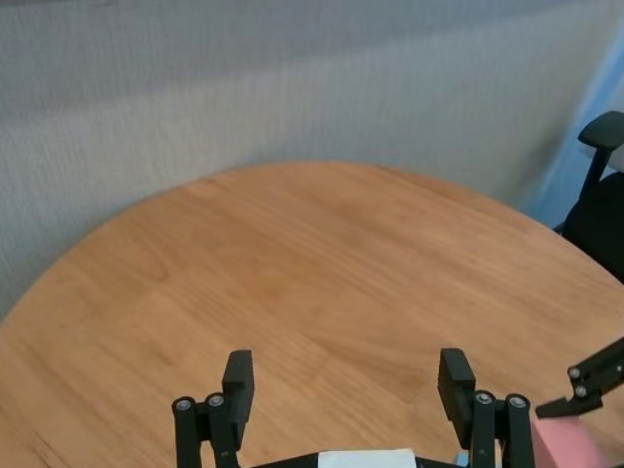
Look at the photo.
How much more depth does the black office chair @ (605, 139) have than the spot at (36, 439) (inches)? Leave out the unit.
29.9
How much more depth does the spot at (393, 132) have than the spot at (105, 412) (inches)? Leave out the unit.
16.7
How much more depth does the spot at (506, 13) have than the spot at (550, 428) (inches)? Leave out the unit.
21.0
How much more depth does the spot at (336, 198) have than the spot at (59, 422) (inches)? Leave out the unit.
8.8
Estimate how far the spot at (336, 198) lies from the black office chair @ (605, 139) in the physical scene. Answer in inches. Leave out the unit.
33.6
